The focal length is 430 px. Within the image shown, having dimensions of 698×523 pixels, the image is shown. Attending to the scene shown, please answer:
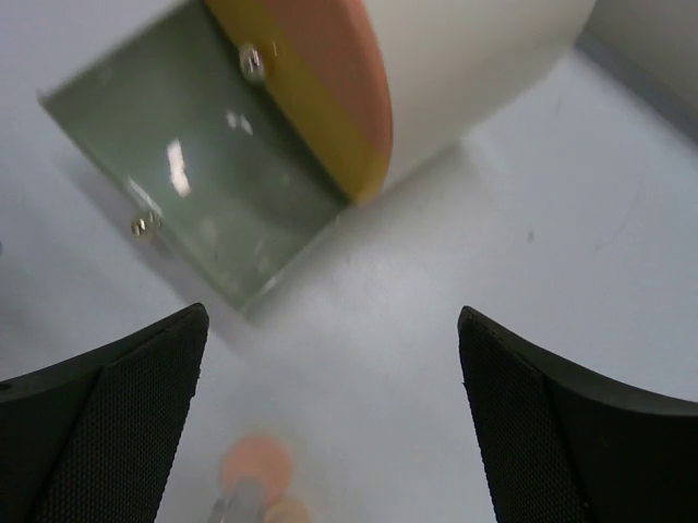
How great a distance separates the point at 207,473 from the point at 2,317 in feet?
0.708

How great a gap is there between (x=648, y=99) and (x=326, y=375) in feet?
1.491

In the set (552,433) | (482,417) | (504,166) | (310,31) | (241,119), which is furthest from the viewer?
(504,166)

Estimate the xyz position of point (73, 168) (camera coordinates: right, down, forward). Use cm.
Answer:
(-24.8, -9.0, 38.0)

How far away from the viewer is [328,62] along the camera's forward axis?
0.238 m

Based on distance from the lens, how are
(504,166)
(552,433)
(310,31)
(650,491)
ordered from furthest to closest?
(504,166), (310,31), (552,433), (650,491)

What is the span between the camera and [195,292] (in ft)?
1.229

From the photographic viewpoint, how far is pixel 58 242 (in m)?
0.369

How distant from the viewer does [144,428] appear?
4.12 inches

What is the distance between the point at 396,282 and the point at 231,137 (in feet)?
0.648

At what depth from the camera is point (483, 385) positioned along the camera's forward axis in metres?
0.121

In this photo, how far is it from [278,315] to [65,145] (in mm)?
248

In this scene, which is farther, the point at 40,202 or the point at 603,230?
the point at 603,230

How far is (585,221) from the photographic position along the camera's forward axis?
1.406 feet

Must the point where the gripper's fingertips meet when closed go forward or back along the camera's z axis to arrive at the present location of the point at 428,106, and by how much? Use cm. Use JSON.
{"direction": "forward", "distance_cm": 9.4}

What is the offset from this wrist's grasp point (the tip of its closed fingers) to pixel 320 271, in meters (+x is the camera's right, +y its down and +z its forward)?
(-0.020, -0.013, 0.241)

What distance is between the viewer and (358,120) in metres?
0.249

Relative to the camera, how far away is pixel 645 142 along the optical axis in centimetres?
45.3

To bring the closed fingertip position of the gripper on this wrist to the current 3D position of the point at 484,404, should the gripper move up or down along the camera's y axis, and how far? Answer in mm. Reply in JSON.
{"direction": "down", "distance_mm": 22}

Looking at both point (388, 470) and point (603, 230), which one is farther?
point (603, 230)

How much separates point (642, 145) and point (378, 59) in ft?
1.269

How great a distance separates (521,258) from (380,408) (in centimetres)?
19.7

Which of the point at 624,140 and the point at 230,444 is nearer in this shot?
the point at 230,444

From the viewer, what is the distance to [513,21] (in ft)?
0.793

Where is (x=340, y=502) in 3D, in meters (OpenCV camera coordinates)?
(-0.007, 0.199, 0.359)

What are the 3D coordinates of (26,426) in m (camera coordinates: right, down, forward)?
(-0.051, 0.025, 0.067)

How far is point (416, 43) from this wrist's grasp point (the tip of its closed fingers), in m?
0.151
